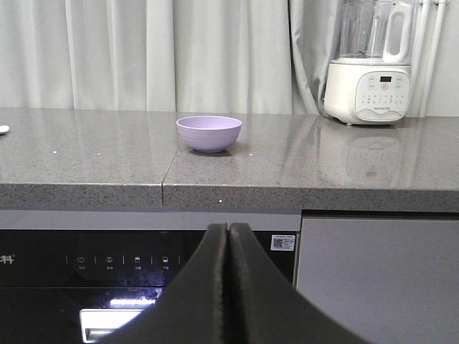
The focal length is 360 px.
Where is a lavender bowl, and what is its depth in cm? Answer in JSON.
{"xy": [209, 134], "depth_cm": 67.6}
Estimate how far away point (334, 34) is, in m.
1.109
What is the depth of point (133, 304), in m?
0.650
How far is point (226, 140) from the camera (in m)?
0.699
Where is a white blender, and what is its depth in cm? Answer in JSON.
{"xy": [368, 82], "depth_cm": 94.2}
